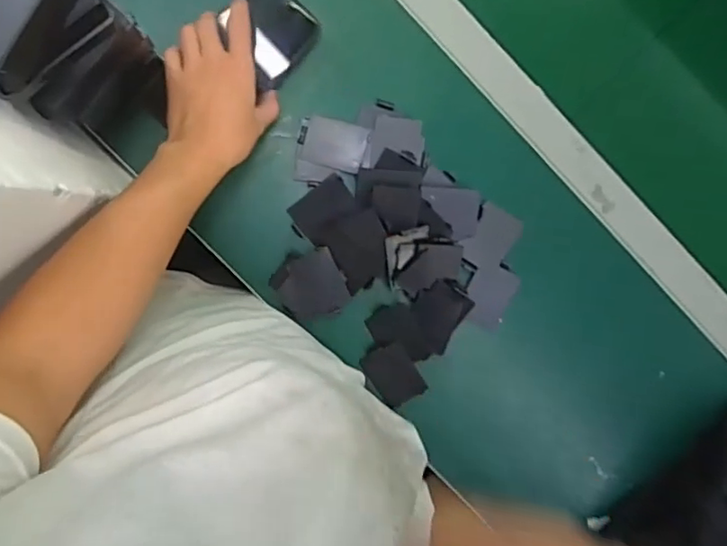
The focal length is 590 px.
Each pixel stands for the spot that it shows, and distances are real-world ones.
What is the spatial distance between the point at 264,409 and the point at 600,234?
1.389 feet

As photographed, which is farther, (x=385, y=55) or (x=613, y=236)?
(x=613, y=236)

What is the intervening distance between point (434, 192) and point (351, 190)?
79 millimetres

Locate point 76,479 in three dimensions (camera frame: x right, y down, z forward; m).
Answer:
(-0.140, 0.100, 0.271)

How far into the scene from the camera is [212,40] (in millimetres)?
491

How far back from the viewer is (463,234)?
23.80 inches

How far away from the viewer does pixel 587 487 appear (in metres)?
0.665

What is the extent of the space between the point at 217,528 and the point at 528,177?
1.563ft

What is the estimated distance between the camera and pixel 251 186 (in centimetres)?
57.7

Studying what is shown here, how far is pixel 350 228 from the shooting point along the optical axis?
0.573 m

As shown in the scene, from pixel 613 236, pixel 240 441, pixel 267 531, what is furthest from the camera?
pixel 613 236

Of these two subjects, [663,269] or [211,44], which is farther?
[663,269]

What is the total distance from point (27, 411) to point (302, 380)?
18.0 centimetres

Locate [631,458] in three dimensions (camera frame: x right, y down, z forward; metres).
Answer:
(0.271, 0.191, 0.654)

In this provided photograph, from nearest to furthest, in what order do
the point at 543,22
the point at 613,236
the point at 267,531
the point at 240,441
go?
1. the point at 267,531
2. the point at 240,441
3. the point at 613,236
4. the point at 543,22

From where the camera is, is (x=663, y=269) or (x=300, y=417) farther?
(x=663, y=269)

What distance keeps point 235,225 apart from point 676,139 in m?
0.872

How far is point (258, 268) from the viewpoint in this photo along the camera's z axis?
579 mm

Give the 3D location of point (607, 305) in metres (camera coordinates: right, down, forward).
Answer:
(0.250, 0.034, 0.657)

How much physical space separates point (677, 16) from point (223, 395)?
0.873 m

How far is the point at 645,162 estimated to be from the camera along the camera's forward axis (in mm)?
1212

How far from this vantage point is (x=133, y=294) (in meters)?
0.395

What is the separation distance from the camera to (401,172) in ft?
1.892
